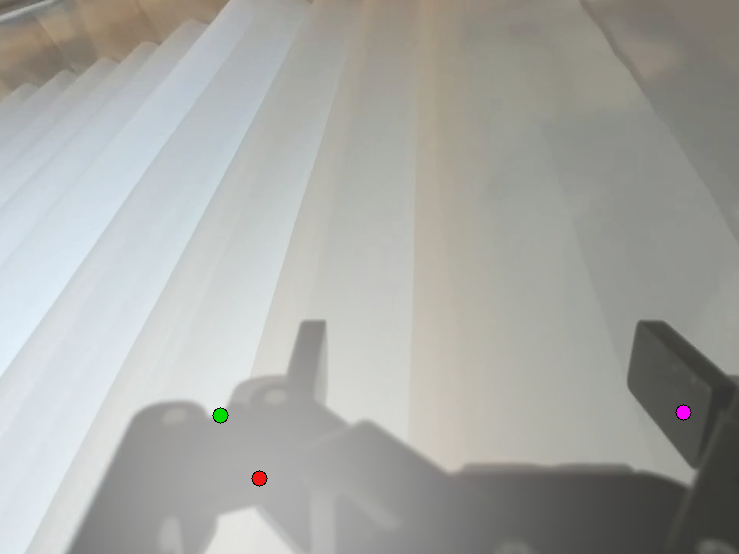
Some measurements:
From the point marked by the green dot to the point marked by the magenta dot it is 4.2 in.
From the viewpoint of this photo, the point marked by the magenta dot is 5.2 in away.
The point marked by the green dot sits 4.6 in from the camera.
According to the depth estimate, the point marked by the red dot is 4.5 in from the camera.
